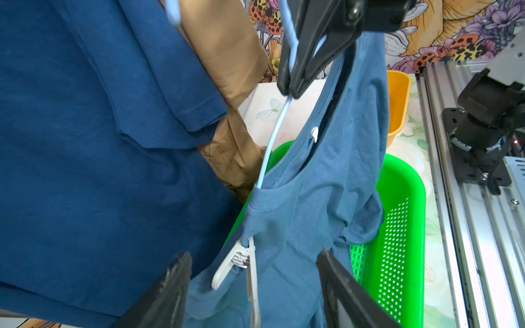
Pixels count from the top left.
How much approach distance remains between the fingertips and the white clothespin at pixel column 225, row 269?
~3.8 cm.
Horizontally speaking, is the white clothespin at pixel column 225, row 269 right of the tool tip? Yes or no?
No.
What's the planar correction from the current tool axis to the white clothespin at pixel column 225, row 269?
2.7 cm to the left, then 6.2 cm down.
